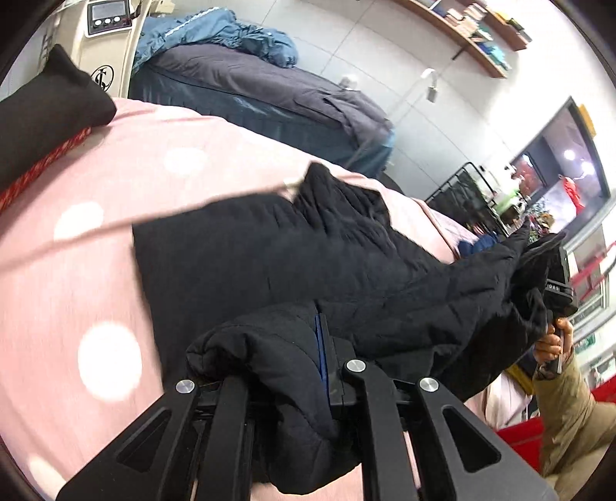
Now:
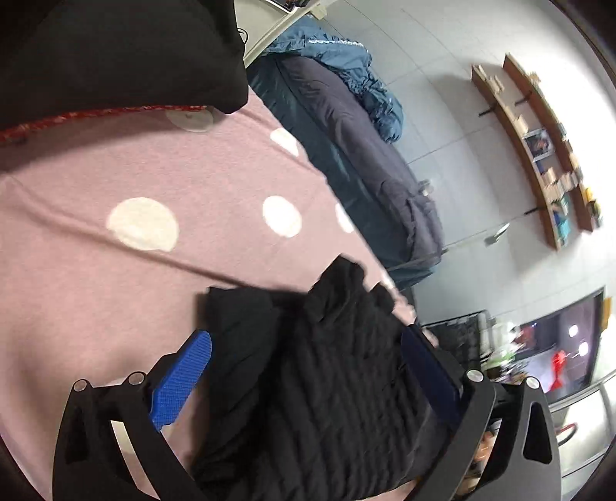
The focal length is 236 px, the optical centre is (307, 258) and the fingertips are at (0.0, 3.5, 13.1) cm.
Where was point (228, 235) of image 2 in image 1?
[141, 192]
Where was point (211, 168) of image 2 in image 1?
[113, 162]
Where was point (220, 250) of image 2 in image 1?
[137, 205]
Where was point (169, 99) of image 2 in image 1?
[60, 143]
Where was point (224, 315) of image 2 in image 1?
[146, 238]
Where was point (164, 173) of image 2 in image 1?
[80, 185]
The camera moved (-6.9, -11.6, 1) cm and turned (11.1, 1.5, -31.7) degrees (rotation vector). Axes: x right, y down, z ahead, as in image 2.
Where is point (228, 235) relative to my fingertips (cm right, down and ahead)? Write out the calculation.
In image 1: (141, 192)
Lens distortion: too large to triangulate
Depth ≈ 24.8 cm
Right of the camera ≈ -8.7 cm
Down from the camera ≈ -2.6 cm
Offset = (right, down, depth) − fingertips = (-8.7, -2.6, 24.8) − (0.0, 3.5, 13.1) = (-8.7, -6.1, 11.7) cm
Would the fingertips close on that exact spot? no
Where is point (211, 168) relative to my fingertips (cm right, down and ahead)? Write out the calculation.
In image 1: (113, 162)
Lens distortion: too large to triangulate
Depth ≈ 25.3 cm
Right of the camera ≈ -11.6 cm
Down from the camera ≈ -10.9 cm
Offset = (right, down, depth) − fingertips = (-11.6, -10.9, 25.3) − (0.0, 3.5, 13.1) = (-11.6, -14.4, 12.2) cm
Would the fingertips close on that exact spot? no
